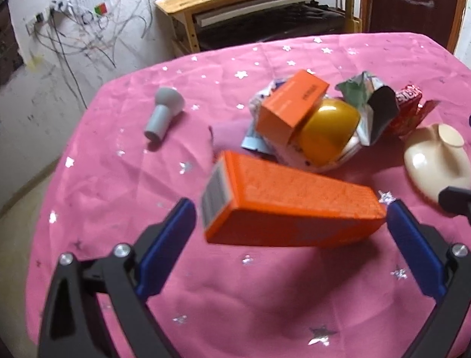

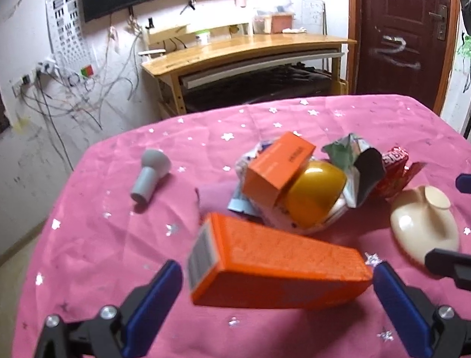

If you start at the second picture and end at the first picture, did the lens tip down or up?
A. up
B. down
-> B
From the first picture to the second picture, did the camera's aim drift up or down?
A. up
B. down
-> A
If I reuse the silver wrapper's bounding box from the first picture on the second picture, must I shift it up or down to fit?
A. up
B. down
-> B
